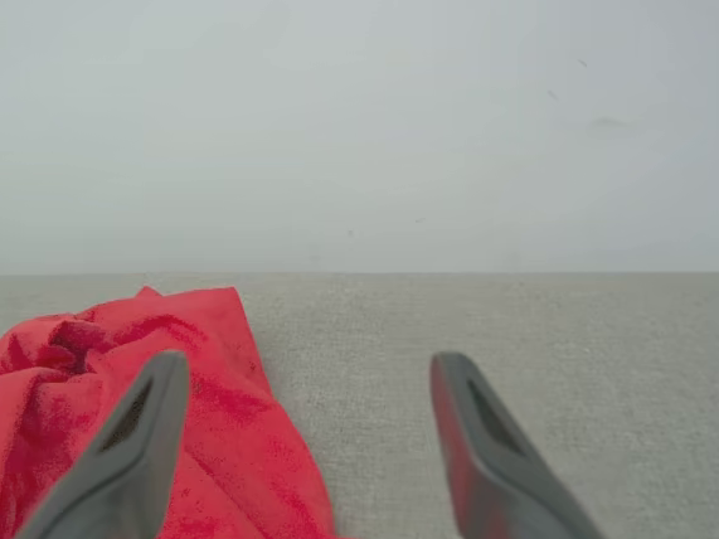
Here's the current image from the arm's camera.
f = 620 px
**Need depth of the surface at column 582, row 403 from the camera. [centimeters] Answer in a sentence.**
The estimated depth of the surface at column 582, row 403 from the camera is 31.6 centimeters.

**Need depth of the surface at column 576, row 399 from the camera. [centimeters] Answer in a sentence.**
The estimated depth of the surface at column 576, row 399 from the camera is 31.8 centimeters.

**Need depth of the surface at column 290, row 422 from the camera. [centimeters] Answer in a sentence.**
The estimated depth of the surface at column 290, row 422 from the camera is 27.6 centimeters.

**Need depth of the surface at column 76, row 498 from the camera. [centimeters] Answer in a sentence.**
The estimated depth of the surface at column 76, row 498 from the camera is 7.2 centimeters.

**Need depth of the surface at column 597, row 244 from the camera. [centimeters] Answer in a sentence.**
The estimated depth of the surface at column 597, row 244 from the camera is 62.2 centimeters.

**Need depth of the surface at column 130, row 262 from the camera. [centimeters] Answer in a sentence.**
The estimated depth of the surface at column 130, row 262 from the camera is 67.1 centimeters.

